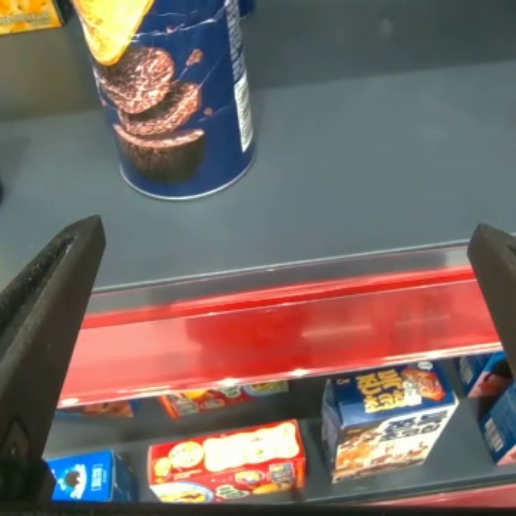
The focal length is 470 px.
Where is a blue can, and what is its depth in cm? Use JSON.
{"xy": [165, 43], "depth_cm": 16.2}
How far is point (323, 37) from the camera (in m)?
0.30
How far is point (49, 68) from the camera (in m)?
0.31
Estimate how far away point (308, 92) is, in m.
0.26
